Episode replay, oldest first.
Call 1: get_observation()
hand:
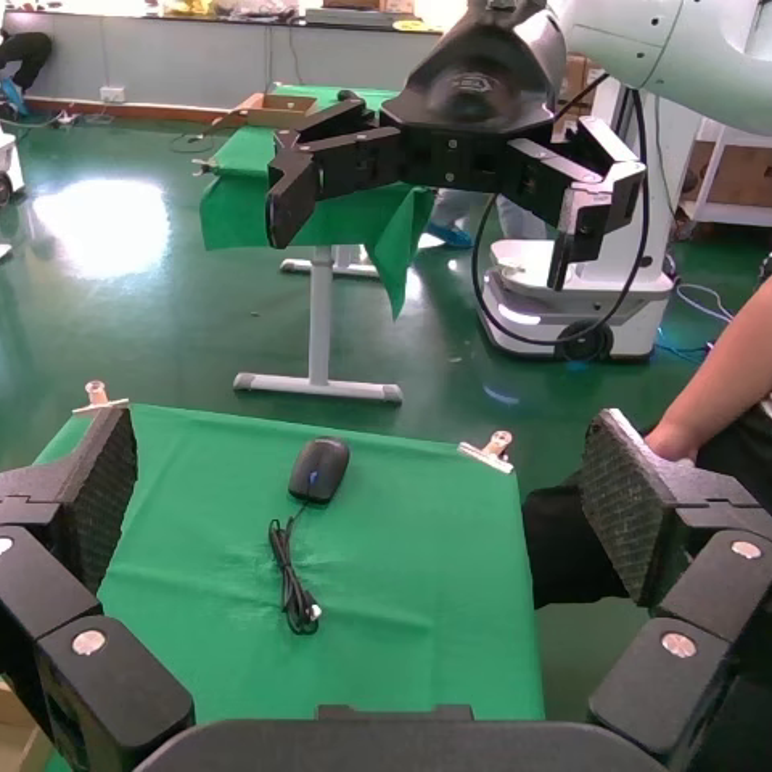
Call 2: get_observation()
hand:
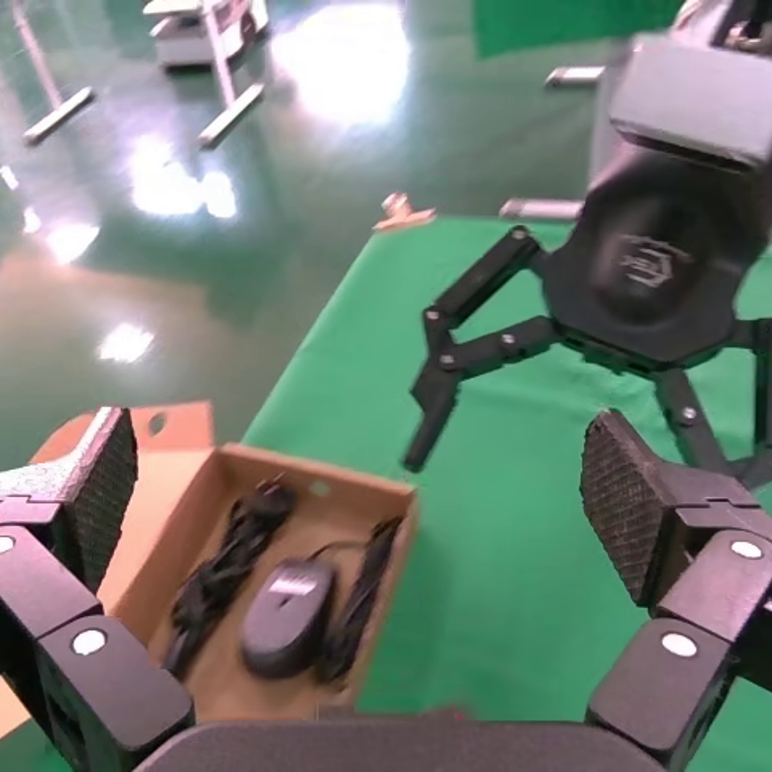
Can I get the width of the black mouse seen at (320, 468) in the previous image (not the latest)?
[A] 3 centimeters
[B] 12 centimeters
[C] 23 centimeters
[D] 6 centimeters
[D]
